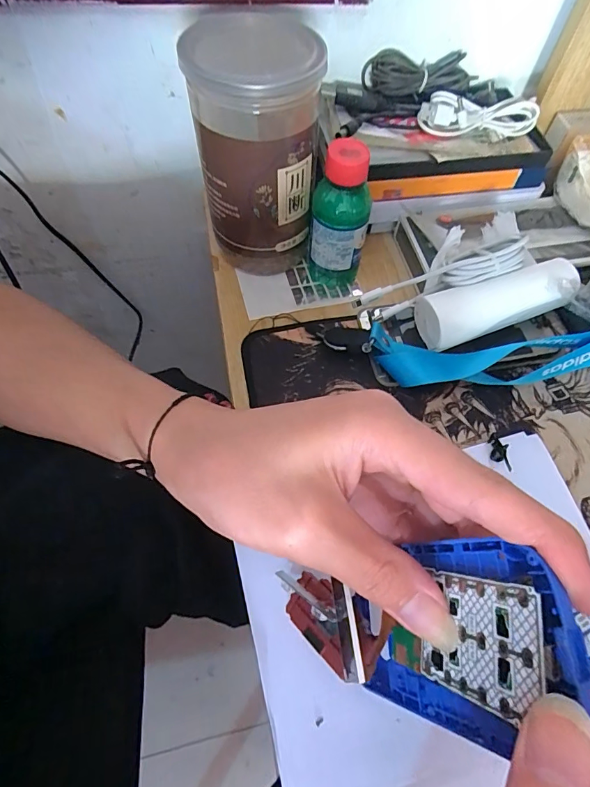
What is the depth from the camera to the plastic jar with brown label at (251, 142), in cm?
29.2
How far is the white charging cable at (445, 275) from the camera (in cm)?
31.2
